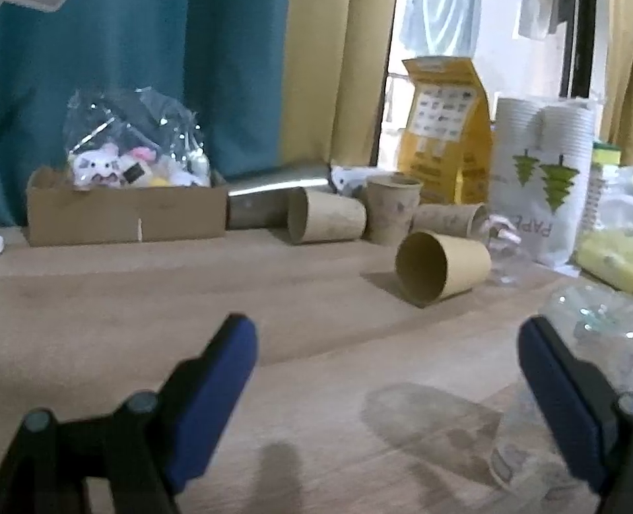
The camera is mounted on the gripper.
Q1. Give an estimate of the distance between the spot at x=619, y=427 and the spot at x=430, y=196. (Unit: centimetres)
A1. 54.5 cm.

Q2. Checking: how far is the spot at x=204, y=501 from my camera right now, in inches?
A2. 6.4 in.

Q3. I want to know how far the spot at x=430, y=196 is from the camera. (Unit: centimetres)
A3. 57.9 cm.

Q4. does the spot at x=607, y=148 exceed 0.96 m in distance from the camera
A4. No.

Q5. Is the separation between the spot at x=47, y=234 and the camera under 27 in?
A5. Yes.

